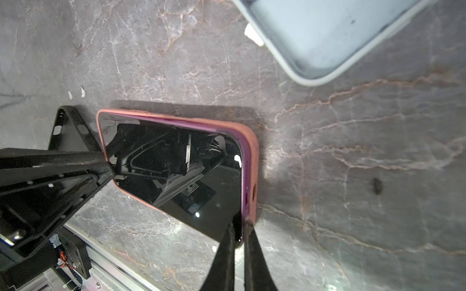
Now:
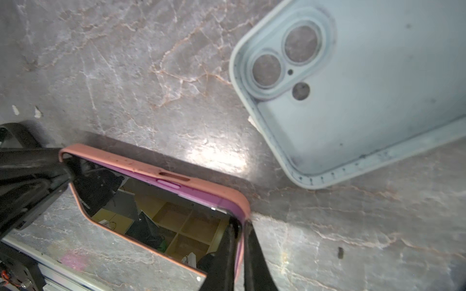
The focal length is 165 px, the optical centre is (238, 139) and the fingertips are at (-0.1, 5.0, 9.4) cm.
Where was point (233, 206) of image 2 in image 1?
[235, 131]
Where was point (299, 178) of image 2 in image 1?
[306, 82]
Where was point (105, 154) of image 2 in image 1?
[127, 110]
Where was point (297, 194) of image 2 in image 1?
[309, 111]
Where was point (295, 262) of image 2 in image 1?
[319, 211]
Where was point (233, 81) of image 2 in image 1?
out of view
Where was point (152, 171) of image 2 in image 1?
[161, 115]
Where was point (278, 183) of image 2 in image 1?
[285, 103]
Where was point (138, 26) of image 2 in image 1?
out of view
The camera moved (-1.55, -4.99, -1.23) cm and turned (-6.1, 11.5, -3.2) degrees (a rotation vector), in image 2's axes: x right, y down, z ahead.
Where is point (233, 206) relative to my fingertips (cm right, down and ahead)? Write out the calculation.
In image 1: (235, 131)
Lens distortion: small
Without the rotation = (235, 131) rotated by (6.1, -11.5, 3.2) degrees = (202, 112)
Disparity in y = 112 − 206 = -94 px
Pixels from centre = 112 − 139 = -27 px
Depth = (focal length × move down − pixels from centre × move ahead) ÷ disparity = (165 × (-4.99) − (-27) × (-1.23)) ÷ (-94) = (-823.35 − 33.21) ÷ (-94) = -856.56 ÷ (-94) = 9.1 cm
Right of the camera ≈ -0.3 cm
Down from the camera ≈ 3.5 cm
Offset = (right, down, depth) − fingertips = (-0.3, 3.5, 9.1) − (-0.1, 5.0, 9.4) = (-0.2, -1.5, -0.3) cm
Between the fingers? maybe
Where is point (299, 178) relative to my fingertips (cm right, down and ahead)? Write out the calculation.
In image 1: (306, 82)
Lens distortion: small
Without the rotation = (306, 82) rotated by (6.1, -11.5, 3.2) degrees = (275, 69)
Disparity in y = 69 − 178 = -109 px
Pixels from centre = 69 − 139 = -70 px
Depth = (focal length × move down − pixels from centre × move ahead) ÷ disparity = (165 × (-4.99) − (-70) × (-1.23)) ÷ (-109) = (-823.35 − 86.1) ÷ (-109) = -909.45 ÷ (-109) = 8.3 cm
Right of the camera ≈ 3.0 cm
Down from the camera ≈ 1.8 cm
Offset = (right, down, depth) − fingertips = (3.0, 1.8, 8.3) − (-0.1, 5.0, 9.4) = (3.1, -3.2, -1.1) cm
Between the fingers? no
